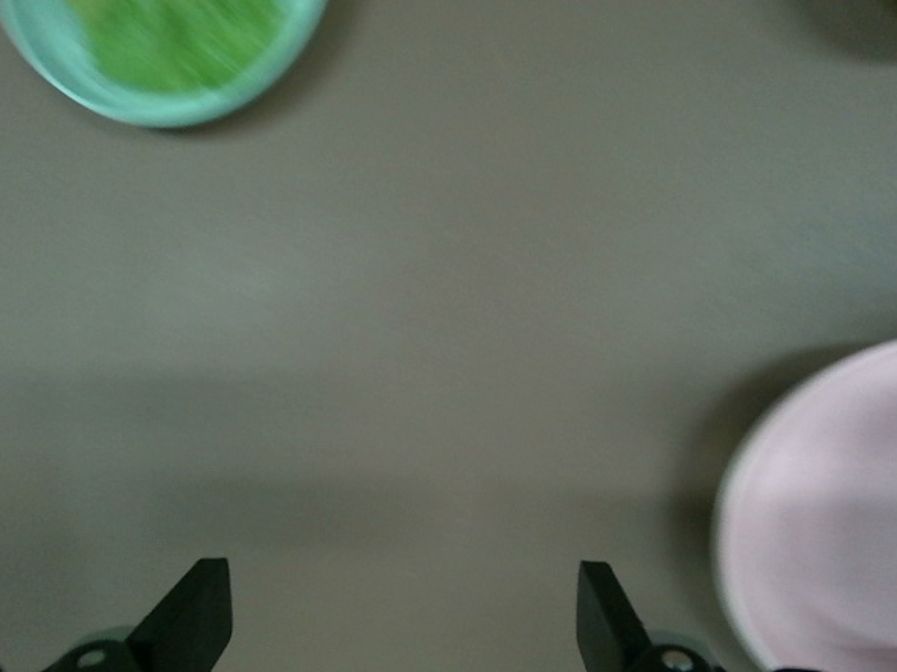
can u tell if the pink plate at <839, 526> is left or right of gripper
right
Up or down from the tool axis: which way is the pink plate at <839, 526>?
down
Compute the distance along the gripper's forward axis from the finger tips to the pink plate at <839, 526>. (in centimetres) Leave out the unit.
13.1
